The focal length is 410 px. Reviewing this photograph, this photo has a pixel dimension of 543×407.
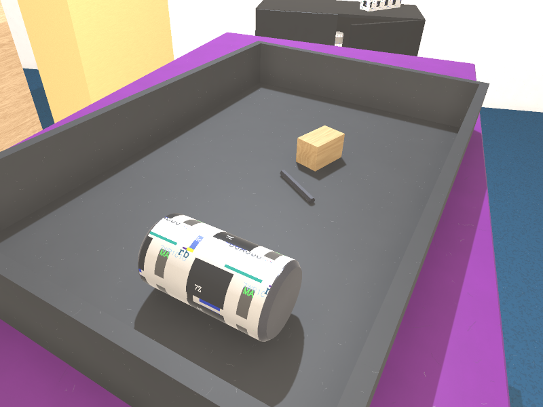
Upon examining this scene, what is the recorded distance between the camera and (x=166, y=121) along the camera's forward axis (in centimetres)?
59.2

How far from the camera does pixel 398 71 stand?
0.66m

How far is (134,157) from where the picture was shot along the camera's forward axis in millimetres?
549

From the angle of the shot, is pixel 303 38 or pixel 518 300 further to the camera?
pixel 303 38

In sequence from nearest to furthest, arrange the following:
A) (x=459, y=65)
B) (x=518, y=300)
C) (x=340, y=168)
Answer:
(x=340, y=168), (x=459, y=65), (x=518, y=300)

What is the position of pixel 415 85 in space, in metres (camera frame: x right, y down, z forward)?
(0.228, -0.188, 0.654)

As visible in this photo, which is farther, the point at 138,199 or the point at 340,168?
the point at 340,168

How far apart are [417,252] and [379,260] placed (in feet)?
0.32

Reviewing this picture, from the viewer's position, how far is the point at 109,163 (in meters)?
0.52

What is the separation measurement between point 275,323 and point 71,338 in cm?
14.0

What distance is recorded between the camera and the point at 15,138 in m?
2.41

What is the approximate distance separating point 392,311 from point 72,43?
1.73m

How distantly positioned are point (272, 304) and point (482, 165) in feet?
1.37

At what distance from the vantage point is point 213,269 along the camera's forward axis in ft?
1.00

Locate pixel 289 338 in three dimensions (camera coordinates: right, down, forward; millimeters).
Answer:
(14, 107, 328)

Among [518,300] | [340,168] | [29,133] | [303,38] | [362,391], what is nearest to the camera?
[362,391]

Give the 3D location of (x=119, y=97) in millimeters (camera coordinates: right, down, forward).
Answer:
(-265, -186, 721)

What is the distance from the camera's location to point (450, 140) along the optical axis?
2.027ft

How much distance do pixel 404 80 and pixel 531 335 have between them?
4.136 feet

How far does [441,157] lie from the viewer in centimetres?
57.3

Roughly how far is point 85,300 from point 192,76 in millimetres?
377

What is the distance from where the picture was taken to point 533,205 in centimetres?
210.6

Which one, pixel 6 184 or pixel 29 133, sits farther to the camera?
pixel 29 133
